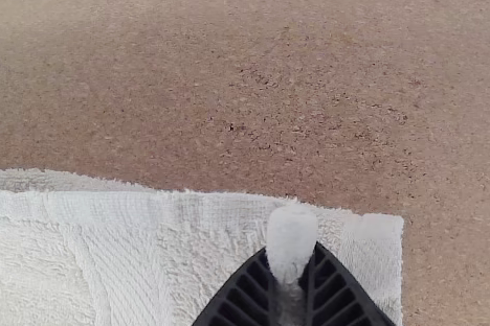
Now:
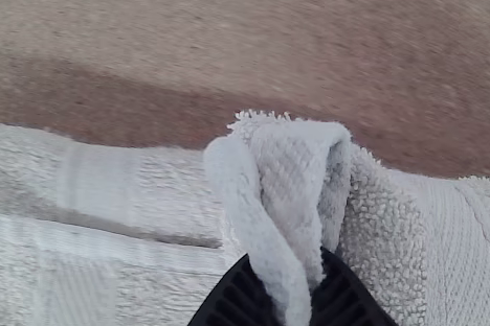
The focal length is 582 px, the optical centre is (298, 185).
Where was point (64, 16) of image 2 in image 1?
out of view
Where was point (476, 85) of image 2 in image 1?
[100, 76]
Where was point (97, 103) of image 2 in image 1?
out of view
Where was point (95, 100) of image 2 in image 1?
out of view
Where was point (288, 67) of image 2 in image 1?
out of view
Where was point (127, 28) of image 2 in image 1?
out of view
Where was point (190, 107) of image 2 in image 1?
out of view
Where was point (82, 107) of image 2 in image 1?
out of view
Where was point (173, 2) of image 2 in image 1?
out of view
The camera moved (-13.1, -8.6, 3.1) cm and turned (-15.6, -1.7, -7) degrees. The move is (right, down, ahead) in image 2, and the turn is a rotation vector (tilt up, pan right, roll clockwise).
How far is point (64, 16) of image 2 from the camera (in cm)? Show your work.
Same point in image 1: out of view, so can't triangulate
Estimated depth: about 18.7 cm
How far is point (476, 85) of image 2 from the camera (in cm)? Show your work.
Same point in image 1: (100, 76)
Lens distortion: too large to triangulate
Estimated depth: about 18.7 cm
